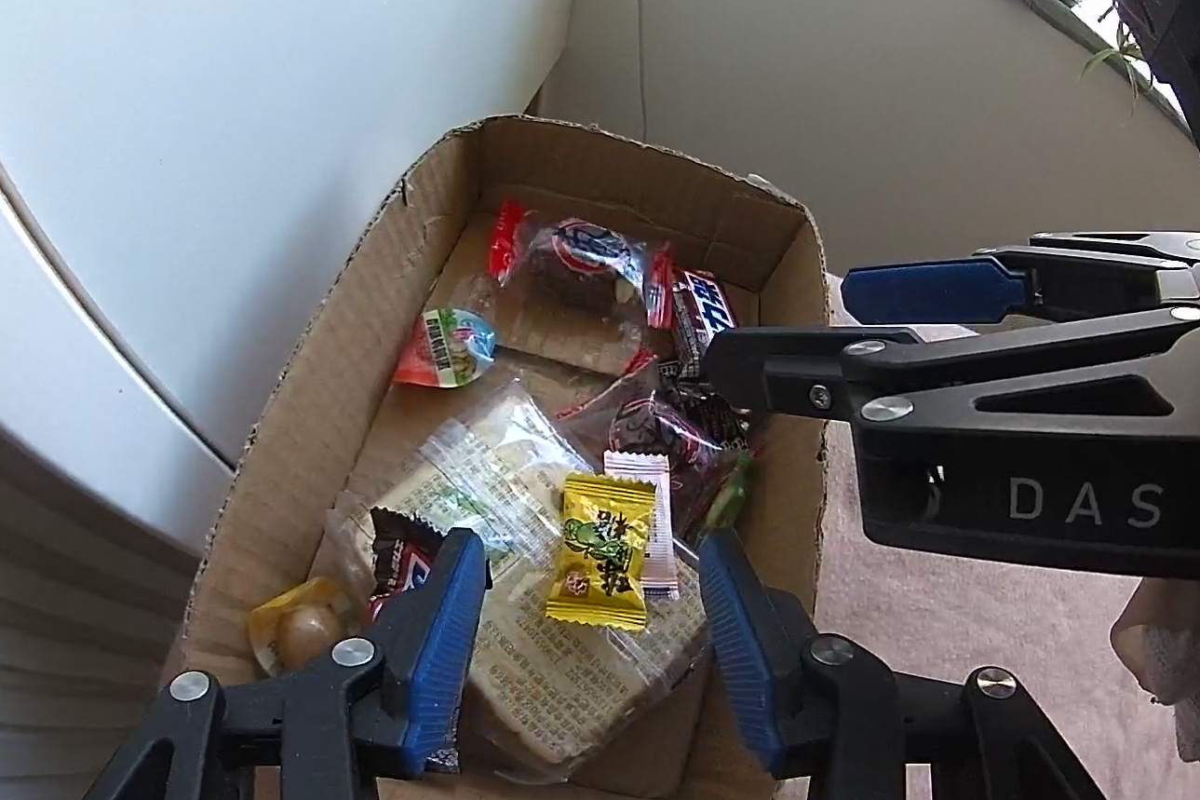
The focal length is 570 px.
From the small yellow foil candy packet at (x=605, y=513) to the brown cardboard box at (x=678, y=791) it is 4.4 inches.
The image puts the small yellow foil candy packet at (x=605, y=513) at a depth of 6.7 inches.
Judging by eye, the brown cardboard box at (x=678, y=791) is 6.8 inches from the camera.
The small yellow foil candy packet at (x=605, y=513) is approximately 1.0 inches in width.
